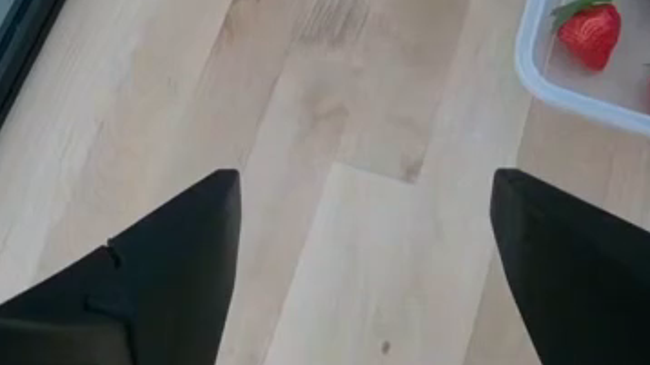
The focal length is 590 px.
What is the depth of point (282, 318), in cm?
30.6
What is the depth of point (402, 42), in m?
0.346
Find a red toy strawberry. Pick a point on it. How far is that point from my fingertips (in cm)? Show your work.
Where the fingertips would meet: at (371, 202), depth ≈ 11.0 cm
Red toy strawberry: at (589, 22), depth ≈ 30.2 cm
Ahead = object depth − fingertip depth = 30.2 − 11.0 = 19.2 cm
Right of the fingertips ≈ 13.0 cm
Down from the fingertips ≈ -5.9 cm
Straight-line distance = √(ahead² + right² + down²) = √(19.2² + 13.0² + (-5.9)²) = 23.9 cm
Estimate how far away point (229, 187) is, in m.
0.097
